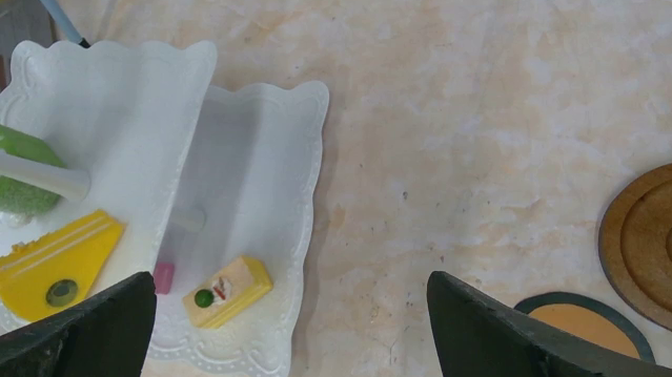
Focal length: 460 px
- From the camera's view, a person staring at the small yellow cake seen at <227, 291> hears 'look at the yellow wedge seen at <57, 263>'. Which way do they turn, right or left? Return JSON.
- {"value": "left"}
- In the picture, if the green pastry seen at <15, 173> slid a little to the right, would the sideways gap between the green pastry seen at <15, 173> and the small yellow cake seen at <227, 291> widen? Return JSON.
- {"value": "no"}
- After a quarter turn clockwise of the image, which of the small yellow cake seen at <227, 291> or the green pastry seen at <15, 173> lies closer to the left edge? Return JSON.
- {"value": "the small yellow cake"}
- If someone accidentally deleted half the image and the yellow wedge seen at <57, 263> vanished, which half went, right or left? Return JSON.
- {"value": "left"}
- Suppose the arm on whichever side of the frame is closer handles the green pastry seen at <15, 173>. Is that the left-side arm? Return JSON.
- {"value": "yes"}
- If a banner gradually covered the image from the top down, which of the small yellow cake seen at <227, 291> or the green pastry seen at <15, 173> would be hidden first? Return JSON.
- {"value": "the green pastry"}
